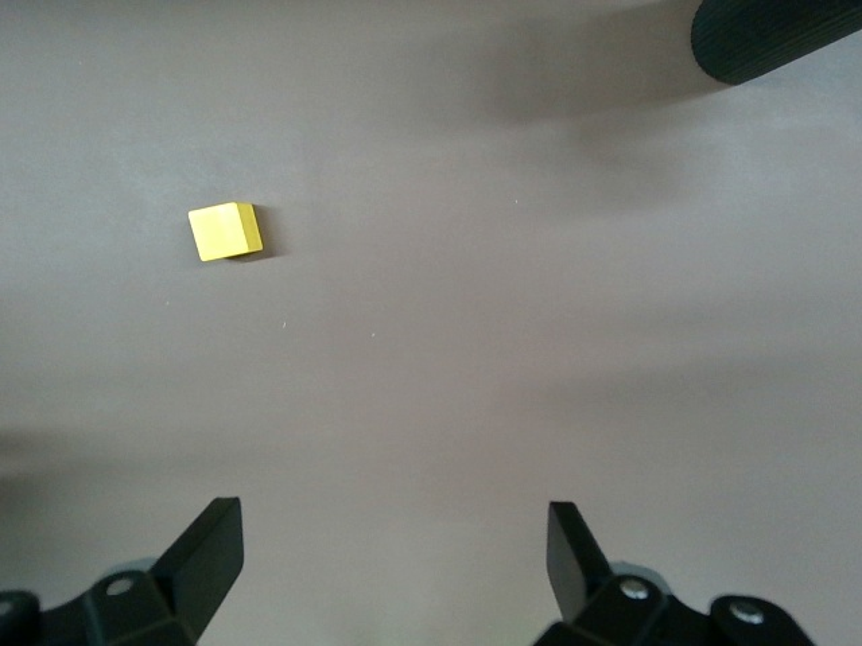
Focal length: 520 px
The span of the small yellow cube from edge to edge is 6.2 centimeters.
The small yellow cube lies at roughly 50.5 centimeters from the camera.
